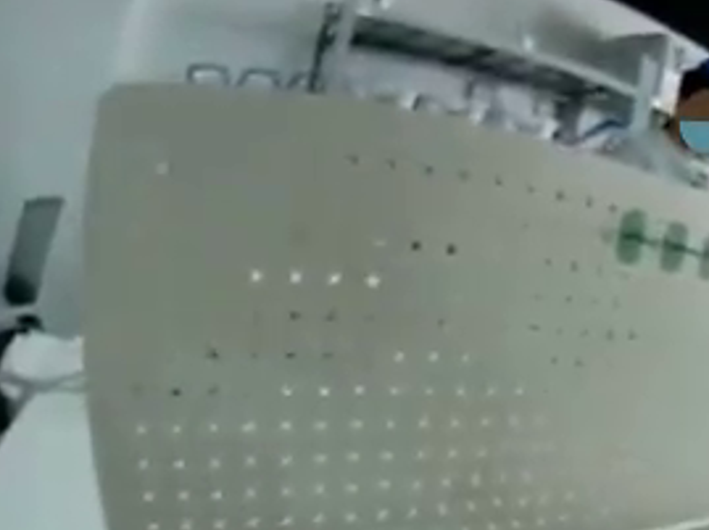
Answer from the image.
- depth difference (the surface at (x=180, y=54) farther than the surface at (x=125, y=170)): 225.4 cm.
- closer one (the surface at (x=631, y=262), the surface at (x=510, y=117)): The surface at (x=631, y=262).
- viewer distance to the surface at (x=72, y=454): 59.2 cm.
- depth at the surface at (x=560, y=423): 42.8 cm.
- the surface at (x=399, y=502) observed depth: 40.5 cm.
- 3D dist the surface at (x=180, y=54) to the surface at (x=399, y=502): 267.8 cm.
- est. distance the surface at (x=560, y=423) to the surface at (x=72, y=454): 55.2 cm.
